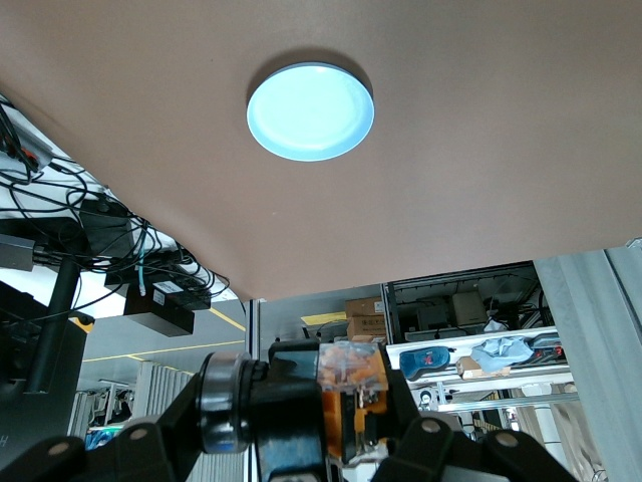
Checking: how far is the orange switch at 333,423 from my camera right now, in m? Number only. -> 0.124
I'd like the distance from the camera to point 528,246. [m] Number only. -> 1.064
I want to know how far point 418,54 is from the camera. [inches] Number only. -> 20.1
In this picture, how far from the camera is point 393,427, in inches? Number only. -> 5.2
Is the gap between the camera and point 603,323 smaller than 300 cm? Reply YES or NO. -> YES
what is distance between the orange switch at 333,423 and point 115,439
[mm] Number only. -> 64
